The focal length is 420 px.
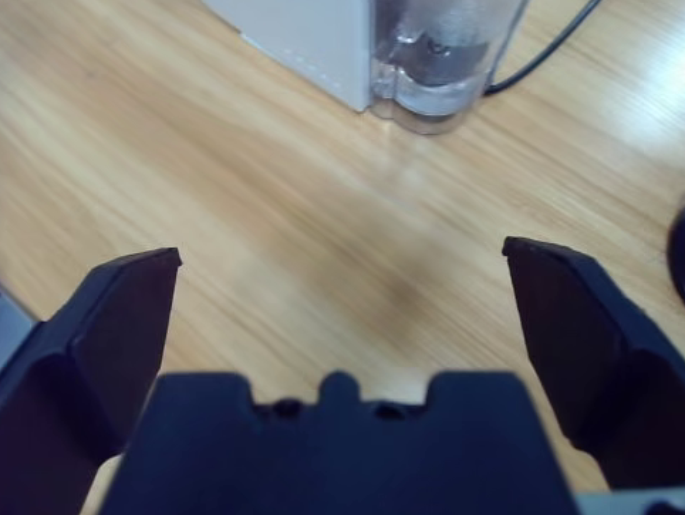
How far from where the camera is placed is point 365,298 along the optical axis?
0.964ft

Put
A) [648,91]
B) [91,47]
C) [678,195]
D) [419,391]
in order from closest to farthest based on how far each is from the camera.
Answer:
[419,391] < [678,195] < [648,91] < [91,47]

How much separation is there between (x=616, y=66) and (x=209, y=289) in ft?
1.153

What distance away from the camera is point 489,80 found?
0.999ft

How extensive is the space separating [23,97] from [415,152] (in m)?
0.328

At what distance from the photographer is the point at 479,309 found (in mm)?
288

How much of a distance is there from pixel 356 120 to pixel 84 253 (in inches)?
8.99

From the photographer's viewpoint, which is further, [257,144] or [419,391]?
[257,144]

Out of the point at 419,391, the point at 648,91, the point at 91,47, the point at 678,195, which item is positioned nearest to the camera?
the point at 419,391

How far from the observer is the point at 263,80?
13.52 inches

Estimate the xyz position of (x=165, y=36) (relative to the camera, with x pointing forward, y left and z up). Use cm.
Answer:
(35.9, 14.9, 18.6)

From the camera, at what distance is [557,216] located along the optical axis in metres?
0.303

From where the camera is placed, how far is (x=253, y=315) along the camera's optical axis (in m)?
0.294

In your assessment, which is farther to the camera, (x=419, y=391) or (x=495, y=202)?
(x=495, y=202)

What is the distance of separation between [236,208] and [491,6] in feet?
0.668

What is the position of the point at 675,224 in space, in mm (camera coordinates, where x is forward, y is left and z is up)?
(296, -232, 23)

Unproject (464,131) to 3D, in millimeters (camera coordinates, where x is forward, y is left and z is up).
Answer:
(323, -92, 95)

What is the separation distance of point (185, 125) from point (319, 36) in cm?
12.9

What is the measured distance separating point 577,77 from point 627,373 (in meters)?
0.324

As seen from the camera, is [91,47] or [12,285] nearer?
[12,285]

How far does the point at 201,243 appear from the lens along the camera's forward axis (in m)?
0.310

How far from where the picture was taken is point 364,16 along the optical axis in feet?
0.792

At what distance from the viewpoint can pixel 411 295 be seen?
293mm
